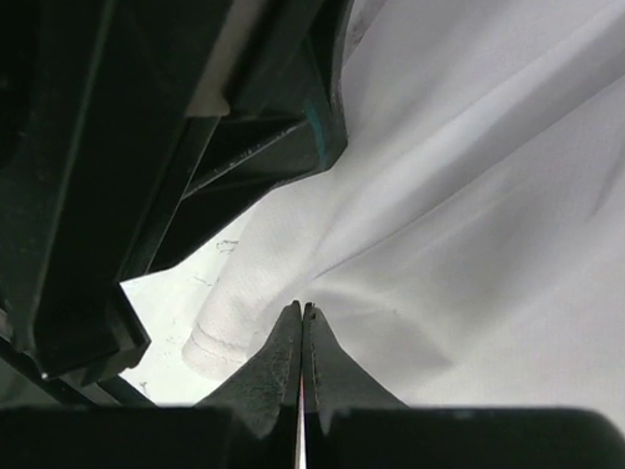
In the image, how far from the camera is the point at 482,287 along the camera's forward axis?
163 mm

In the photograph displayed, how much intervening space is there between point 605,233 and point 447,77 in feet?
0.22

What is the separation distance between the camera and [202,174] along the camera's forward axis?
0.304 ft

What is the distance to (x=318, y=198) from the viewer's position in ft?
0.54

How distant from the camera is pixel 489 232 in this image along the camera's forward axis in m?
0.16

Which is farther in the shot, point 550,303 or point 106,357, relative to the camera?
point 550,303

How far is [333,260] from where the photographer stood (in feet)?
0.56

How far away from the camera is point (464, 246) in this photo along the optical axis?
159 millimetres

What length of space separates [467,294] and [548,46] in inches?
3.10

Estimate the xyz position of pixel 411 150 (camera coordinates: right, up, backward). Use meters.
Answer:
(0.030, 0.026, -0.150)

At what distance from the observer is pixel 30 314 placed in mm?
67

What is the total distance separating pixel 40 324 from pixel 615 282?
0.16m

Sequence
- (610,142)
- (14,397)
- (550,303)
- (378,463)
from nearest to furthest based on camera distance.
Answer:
(378,463) < (610,142) < (550,303) < (14,397)

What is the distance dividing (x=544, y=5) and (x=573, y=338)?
0.10 metres

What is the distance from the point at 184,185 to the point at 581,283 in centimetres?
13.4

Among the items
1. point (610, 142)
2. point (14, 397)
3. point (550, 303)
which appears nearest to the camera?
point (610, 142)

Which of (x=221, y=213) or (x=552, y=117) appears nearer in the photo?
(x=221, y=213)

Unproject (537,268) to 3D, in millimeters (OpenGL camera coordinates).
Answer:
(72, -11, -157)

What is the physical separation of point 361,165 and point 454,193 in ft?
0.10

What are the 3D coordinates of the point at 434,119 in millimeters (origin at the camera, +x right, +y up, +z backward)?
(36, 34, -145)

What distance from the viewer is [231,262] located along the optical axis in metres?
0.18

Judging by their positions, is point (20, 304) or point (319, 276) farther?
point (319, 276)

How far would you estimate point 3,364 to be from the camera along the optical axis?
0.23 meters
